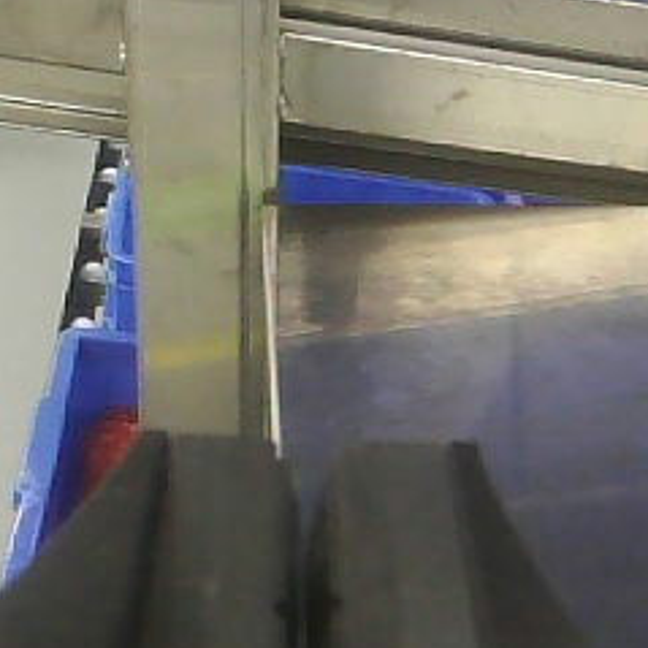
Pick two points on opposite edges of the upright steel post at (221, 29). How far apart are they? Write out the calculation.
Real span ~ 6.4 cm
Edge pixels: (126, 29), (280, 29)
Span in the image = 280 - 126 = 154 px
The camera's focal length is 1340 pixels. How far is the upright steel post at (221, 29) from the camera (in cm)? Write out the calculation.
Distance from the camera = focal length * real span / span in the image = 1340 * 6.4 / 154 = 55.7 cm
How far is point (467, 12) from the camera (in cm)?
60.5
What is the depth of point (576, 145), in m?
0.591
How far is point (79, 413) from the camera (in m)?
1.015
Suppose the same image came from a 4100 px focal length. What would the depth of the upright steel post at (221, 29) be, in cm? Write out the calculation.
Distance from the camera = focal length * real span / span in the image = 4100 * 6.4 / 154 = 170.4 cm
